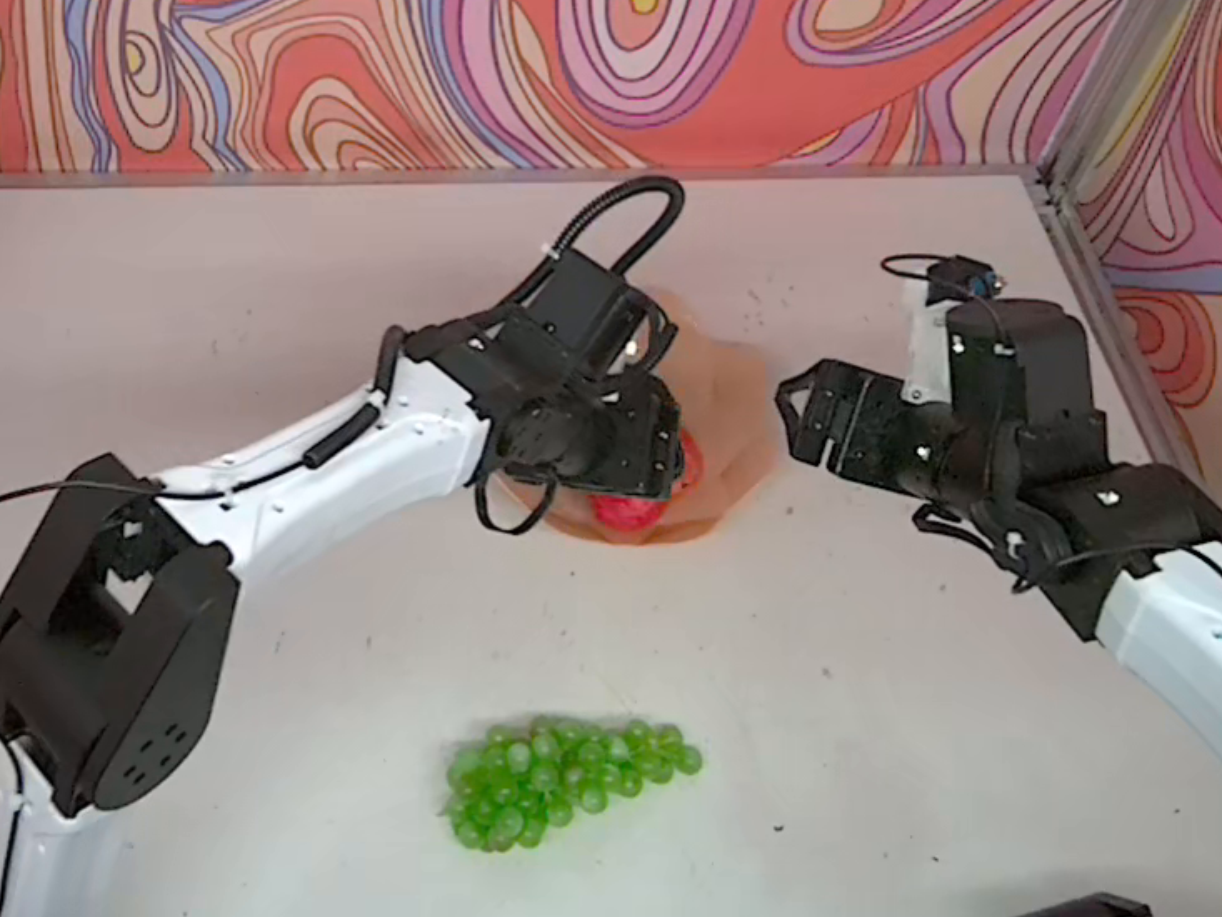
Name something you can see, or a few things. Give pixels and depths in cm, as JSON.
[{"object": "green fake grape bunch", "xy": [520, 782], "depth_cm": 80.9}]
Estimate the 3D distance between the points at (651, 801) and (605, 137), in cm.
66.0
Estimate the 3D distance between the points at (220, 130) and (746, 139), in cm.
54.0
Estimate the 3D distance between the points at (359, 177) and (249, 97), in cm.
14.6
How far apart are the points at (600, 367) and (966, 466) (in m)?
0.206
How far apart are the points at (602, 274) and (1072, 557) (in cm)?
27.7
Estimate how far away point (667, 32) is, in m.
1.165
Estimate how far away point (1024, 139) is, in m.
1.274
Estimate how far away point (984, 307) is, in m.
0.660
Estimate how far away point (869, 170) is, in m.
1.291
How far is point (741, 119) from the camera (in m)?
1.243
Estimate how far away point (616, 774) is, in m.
0.822
